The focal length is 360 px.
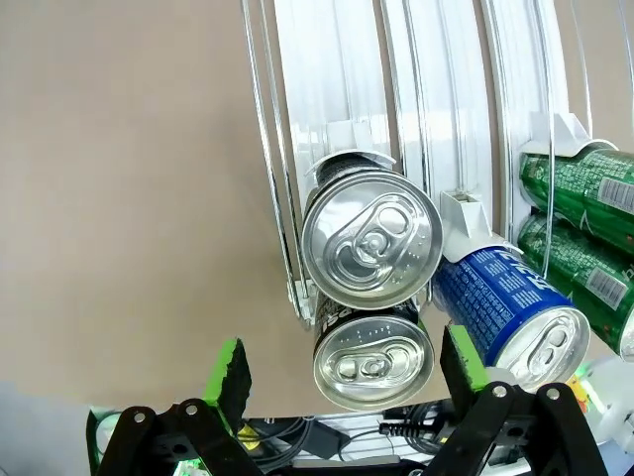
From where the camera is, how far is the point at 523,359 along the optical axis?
4.85 inches

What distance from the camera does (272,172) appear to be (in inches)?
9.56

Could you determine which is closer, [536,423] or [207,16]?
[536,423]

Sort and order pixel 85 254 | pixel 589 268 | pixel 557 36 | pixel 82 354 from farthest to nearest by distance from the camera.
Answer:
pixel 82 354 → pixel 85 254 → pixel 557 36 → pixel 589 268

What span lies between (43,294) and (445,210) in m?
0.370

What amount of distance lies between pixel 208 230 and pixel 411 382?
180 millimetres

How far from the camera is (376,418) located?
0.500 m

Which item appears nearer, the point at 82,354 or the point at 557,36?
the point at 557,36

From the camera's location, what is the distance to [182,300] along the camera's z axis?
278 millimetres

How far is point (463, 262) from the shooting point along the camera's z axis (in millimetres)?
185

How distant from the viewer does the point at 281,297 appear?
275mm

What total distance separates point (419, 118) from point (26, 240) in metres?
0.359

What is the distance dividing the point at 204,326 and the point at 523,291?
0.241 metres

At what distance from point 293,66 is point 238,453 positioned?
0.216 m

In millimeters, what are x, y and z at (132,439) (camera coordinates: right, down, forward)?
(-53, 56, 82)

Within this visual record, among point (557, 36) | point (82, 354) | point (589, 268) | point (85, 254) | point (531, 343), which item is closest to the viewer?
point (531, 343)

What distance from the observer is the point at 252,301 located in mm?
277

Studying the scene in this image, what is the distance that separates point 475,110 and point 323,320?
178mm

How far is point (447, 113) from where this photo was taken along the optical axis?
22.4 centimetres

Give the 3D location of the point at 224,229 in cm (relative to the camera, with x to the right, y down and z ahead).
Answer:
(-6.8, -0.9, 25.8)

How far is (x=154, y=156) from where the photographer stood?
24.1 cm

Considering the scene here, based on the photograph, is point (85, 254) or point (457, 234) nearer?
point (457, 234)

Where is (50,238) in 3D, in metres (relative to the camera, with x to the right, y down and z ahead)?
(-0.241, -0.004, 0.262)
